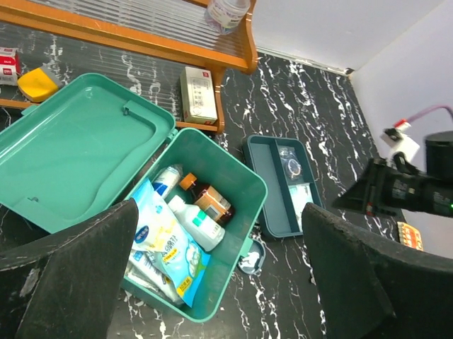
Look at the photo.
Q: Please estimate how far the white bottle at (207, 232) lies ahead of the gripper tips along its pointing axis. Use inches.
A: 4.7 inches
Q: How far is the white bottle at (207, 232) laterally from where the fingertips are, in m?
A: 0.021 metres left
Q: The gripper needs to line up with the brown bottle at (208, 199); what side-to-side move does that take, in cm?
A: 2.0 centimetres left
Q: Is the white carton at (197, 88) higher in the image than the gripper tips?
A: yes
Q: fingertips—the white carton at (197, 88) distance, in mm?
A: 432 millimetres
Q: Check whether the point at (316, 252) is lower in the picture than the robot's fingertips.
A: yes
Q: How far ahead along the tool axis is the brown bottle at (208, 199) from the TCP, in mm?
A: 174 millimetres
